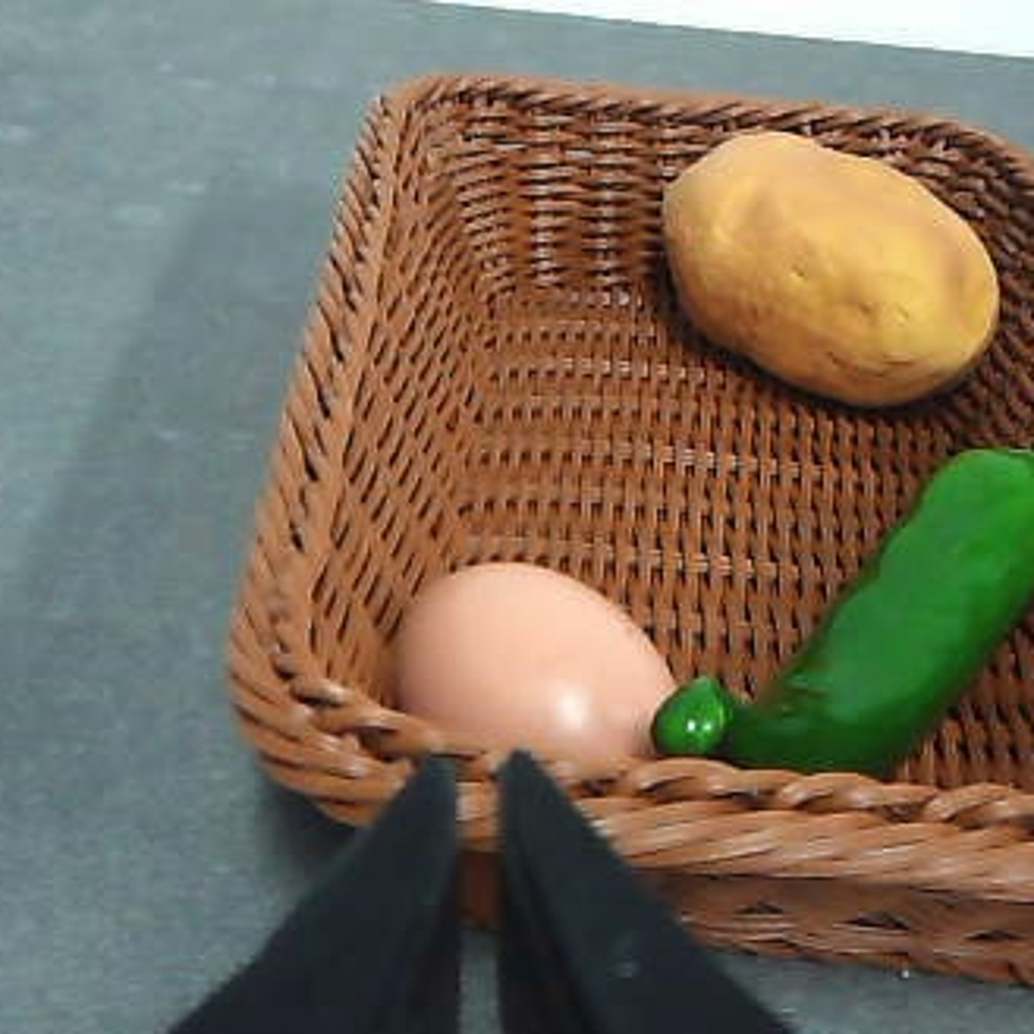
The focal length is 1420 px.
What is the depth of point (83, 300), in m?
0.425
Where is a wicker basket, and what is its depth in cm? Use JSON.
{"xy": [394, 375], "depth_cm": 31.6}
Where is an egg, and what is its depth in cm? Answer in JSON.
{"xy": [529, 664], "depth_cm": 24.2}
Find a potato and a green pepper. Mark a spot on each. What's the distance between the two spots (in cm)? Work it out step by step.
Potato: pixel (831, 268), depth ≈ 35.9 cm
Green pepper: pixel (906, 617), depth ≈ 27.6 cm
Offset across the image ≈ 7.8 cm
Depth offset = 35.9 − 27.6 = 8.3 cm
Distance = √(offset across the image² + depth offset²) = √(7.8² + 8.3²) = 11.4 cm
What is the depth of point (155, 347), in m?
0.406
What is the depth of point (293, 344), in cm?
41.5
